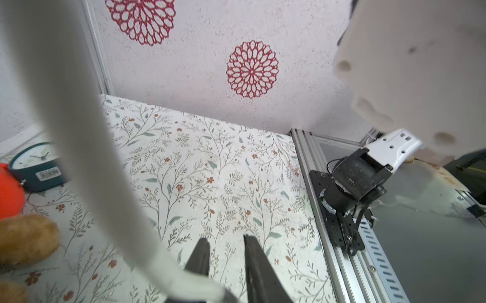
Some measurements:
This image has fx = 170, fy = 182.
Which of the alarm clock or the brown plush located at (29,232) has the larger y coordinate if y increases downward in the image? the brown plush
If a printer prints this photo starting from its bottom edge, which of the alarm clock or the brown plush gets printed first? the brown plush
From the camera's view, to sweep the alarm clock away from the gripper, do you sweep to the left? yes
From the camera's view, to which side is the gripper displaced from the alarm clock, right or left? right
